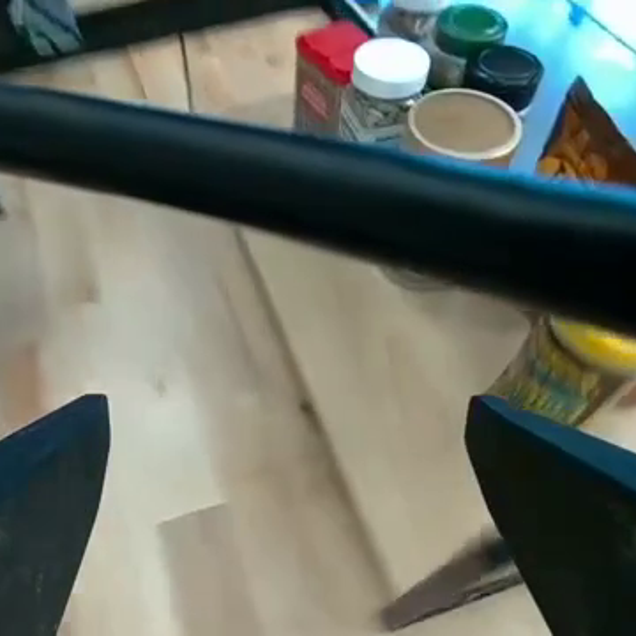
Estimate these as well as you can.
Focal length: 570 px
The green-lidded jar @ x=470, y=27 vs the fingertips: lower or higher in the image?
The green-lidded jar @ x=470, y=27 is higher in the image.
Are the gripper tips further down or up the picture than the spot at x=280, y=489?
In the picture, the gripper tips appear further up.
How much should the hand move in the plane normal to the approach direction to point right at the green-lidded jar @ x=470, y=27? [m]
Move 0.131 metres to the right and 0.102 metres up.
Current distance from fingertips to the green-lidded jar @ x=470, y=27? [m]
Distance is 0.334 metres.
